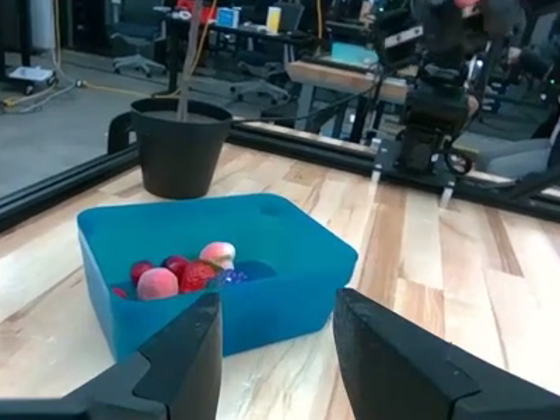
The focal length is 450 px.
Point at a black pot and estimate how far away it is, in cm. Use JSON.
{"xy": [181, 144], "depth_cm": 50.9}
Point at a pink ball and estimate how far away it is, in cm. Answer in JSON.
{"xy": [160, 284], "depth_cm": 34.0}
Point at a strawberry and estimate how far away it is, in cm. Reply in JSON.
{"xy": [199, 273], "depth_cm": 35.6}
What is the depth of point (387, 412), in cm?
7.7
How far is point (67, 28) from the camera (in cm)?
508.8
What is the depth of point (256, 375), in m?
0.312
